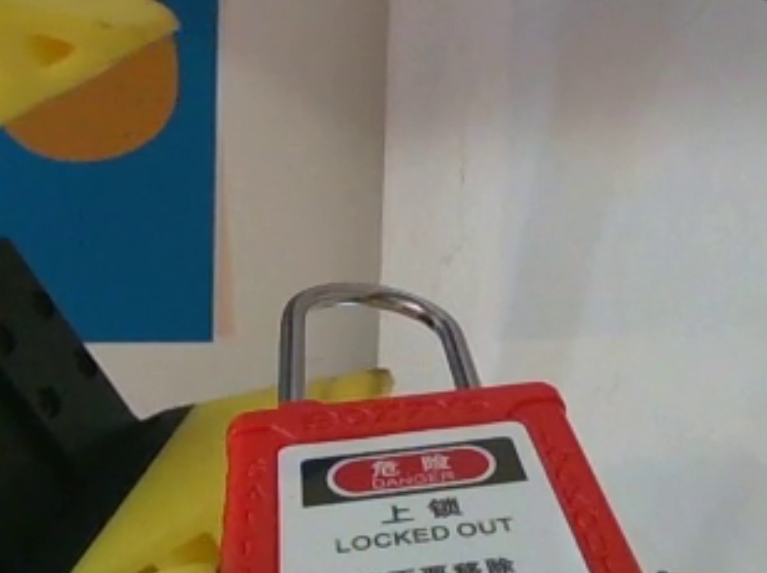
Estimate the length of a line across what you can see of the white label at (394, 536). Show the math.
True size ≈ 2.6 cm
Endpoints: (282, 551), (563, 516)
Size in the image = sqrt((563 - 282)^2 + (551 - 516)^2) = 283 px
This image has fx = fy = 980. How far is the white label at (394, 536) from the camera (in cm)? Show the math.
Distance = focal length * true size / size in the image = 980 * 2.6 / 283 = 9.0 cm
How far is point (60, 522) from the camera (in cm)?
19.0
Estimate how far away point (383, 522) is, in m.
0.09
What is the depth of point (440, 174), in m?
0.63
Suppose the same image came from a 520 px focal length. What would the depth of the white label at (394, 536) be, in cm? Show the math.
Distance = focal length * true size / size in the image = 520 * 2.6 / 283 = 4.8 cm
